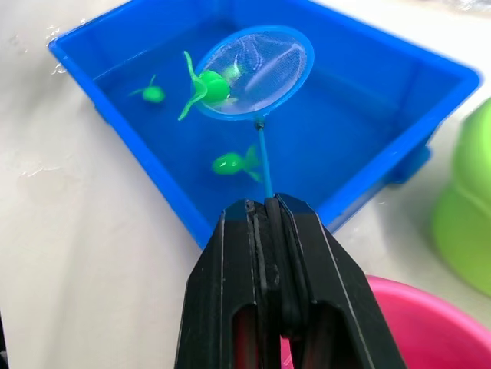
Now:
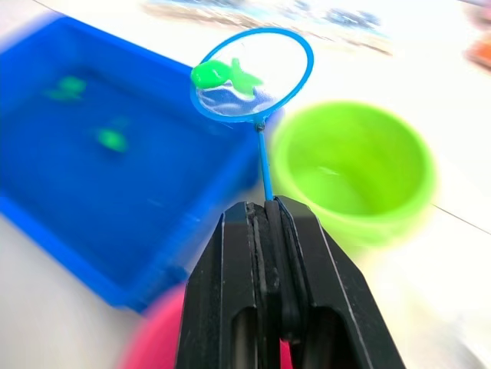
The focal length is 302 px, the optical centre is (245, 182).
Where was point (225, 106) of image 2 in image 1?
moved
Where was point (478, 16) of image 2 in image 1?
out of view
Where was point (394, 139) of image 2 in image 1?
out of view
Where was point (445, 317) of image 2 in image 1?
out of view
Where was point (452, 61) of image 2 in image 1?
out of view
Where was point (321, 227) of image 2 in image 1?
on the gripper
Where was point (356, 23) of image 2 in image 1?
out of view
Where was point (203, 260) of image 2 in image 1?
on the gripper
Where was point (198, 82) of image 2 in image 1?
moved
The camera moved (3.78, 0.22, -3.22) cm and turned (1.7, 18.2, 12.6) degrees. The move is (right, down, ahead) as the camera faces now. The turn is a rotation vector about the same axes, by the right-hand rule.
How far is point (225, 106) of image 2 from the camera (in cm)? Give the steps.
Match in image 1: it moved, so can't triangulate
Depth ≈ 18.5 cm
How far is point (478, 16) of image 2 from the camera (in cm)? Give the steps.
Match in image 1: out of view, so can't triangulate
Depth ≈ 48.0 cm
